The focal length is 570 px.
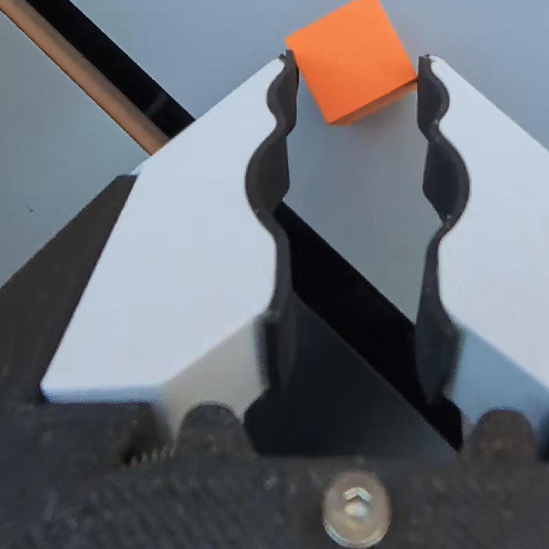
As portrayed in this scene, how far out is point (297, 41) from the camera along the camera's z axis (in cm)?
13.5

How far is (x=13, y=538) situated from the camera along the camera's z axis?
0.198 ft

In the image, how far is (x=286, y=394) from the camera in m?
0.213

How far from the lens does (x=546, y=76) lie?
0.551 ft

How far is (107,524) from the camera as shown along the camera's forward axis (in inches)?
2.34
